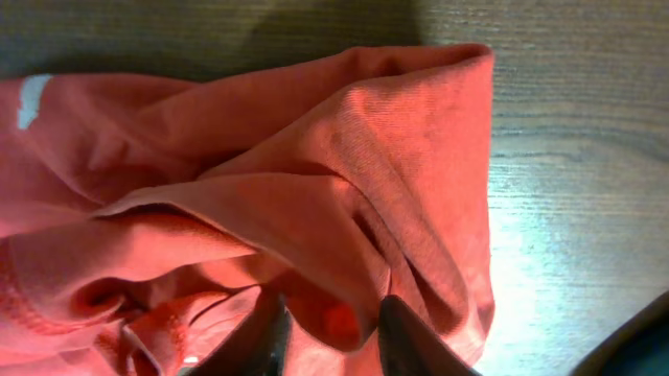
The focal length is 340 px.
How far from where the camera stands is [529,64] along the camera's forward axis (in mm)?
143

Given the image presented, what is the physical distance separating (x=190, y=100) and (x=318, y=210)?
0.07m

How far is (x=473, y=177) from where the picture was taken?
0.12 m

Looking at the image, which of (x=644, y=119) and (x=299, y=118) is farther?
(x=644, y=119)

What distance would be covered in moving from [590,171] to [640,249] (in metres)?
0.06

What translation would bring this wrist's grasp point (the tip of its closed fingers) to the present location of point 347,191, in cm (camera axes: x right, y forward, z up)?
(0.5, 1.4, 3.3)

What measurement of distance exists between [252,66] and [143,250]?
0.273 feet

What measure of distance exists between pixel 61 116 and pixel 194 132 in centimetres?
4.8

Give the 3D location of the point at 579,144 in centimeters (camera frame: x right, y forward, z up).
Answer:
(11.6, 15.7, 2.0)

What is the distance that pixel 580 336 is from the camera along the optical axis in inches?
8.00

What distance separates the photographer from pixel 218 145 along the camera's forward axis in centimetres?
12.8

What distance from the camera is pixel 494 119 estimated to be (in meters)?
0.15

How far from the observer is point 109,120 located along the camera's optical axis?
124mm

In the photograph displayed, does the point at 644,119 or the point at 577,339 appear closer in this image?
the point at 644,119

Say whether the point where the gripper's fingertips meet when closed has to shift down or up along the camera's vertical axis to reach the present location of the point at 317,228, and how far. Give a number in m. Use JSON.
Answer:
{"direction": "up", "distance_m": 0.022}

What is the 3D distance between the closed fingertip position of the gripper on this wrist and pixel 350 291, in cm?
0.9

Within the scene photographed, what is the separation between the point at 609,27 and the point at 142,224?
0.19 meters

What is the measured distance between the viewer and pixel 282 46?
139mm

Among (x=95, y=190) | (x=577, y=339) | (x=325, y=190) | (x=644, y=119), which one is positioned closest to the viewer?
(x=325, y=190)

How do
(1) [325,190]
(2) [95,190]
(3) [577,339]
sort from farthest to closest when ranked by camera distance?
1. (3) [577,339]
2. (2) [95,190]
3. (1) [325,190]

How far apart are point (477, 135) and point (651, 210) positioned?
0.424 feet

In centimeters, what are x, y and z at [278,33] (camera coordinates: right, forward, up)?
(-2.2, 13.7, 6.2)

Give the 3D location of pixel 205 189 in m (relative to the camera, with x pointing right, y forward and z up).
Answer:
(-0.040, 0.109, -0.001)

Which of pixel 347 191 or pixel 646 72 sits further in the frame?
pixel 646 72

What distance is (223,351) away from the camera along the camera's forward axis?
0.06 m

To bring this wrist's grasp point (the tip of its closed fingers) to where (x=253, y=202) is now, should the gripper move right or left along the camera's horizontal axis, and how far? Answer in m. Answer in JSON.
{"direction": "left", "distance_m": 0.025}

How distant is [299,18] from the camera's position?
13.5 centimetres
